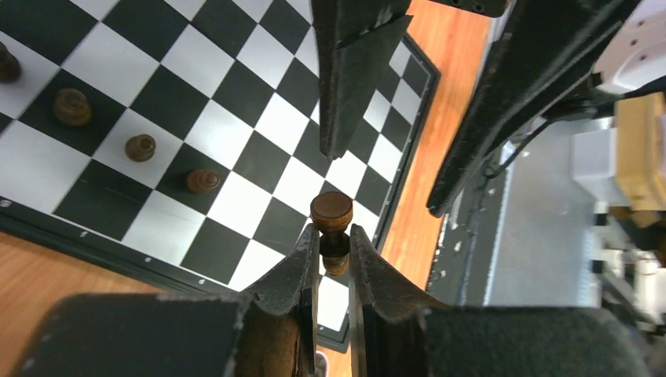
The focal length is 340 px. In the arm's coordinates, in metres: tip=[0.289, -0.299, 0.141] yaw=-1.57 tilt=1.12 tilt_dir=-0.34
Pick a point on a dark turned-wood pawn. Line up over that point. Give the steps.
Dark turned-wood pawn: pixel (331, 206)
Going straight down, the gripper lands at: (246, 231)
Gap right in the image ≈ -0.013 m (as if seen from straight overhead; perspective puts the point's pixel right of the landing spot)
Gap up in the image ≈ 0.009 m
Image right, in the arm's axes = (cos(yaw), sin(yaw)) = (cos(-1.57), sin(-1.57)) = (0.001, -1.000)
Image up, in the arm's axes = (-sin(yaw), cos(yaw)) = (1.000, 0.001)
Move = gap right * image right + gap up * image up = -0.013 * (0.001, -1.000) + 0.009 * (1.000, 0.001) = (0.009, 0.013) m
Target = tip + move = (0.289, -0.299) + (0.009, 0.013) = (0.298, -0.286) m
Length of the move = sqrt(0.009^2 + 0.013^2) = 0.016 m
Lined up before the move (within 0.02 m)? 0.016 < 0.02, so yes
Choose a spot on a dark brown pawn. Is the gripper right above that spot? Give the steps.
Dark brown pawn: pixel (72, 110)
Going straight down, the gripper lands at: (246, 231)
Gap right in the image ≈ -0.102 m
Gap up in the image ≈ 0.057 m
Image right, in the arm's axes = (cos(yaw), sin(yaw)) = (cos(-1.57), sin(-1.57)) = (0.001, -1.000)
Image up, in the arm's axes = (-sin(yaw), cos(yaw)) = (1.000, 0.001)
Move = gap right * image right + gap up * image up = -0.102 * (0.001, -1.000) + 0.057 * (1.000, 0.001) = (0.057, 0.102) m
Target = tip + move = (0.289, -0.299) + (0.057, 0.102) = (0.346, -0.197) m
Length of the move = sqrt(0.057^2 + 0.102^2) = 0.117 m
Lined up (within 0.02 m)? 0.117 >= 0.02, so no
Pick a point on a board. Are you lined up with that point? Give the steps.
Board: pixel (192, 71)
Going straight down, the gripper lands at: (246, 231)
Gap right in the image ≈ -0.044 m
Gap up in the image ≈ 0.104 m
Image right, in the arm's axes = (cos(yaw), sin(yaw)) = (cos(-1.57), sin(-1.57)) = (0.001, -1.000)
Image up, in the arm's axes = (-sin(yaw), cos(yaw)) = (1.000, 0.001)
Move = gap right * image right + gap up * image up = -0.044 * (0.001, -1.000) + 0.104 * (1.000, 0.001) = (0.104, 0.044) m
Target = tip + move = (0.289, -0.299) + (0.104, 0.044) = (0.393, -0.255) m
Length of the move = sqrt(0.104^2 + 0.044^2) = 0.113 m
Lined up (within 0.02 m)? 0.113 >= 0.02, so no
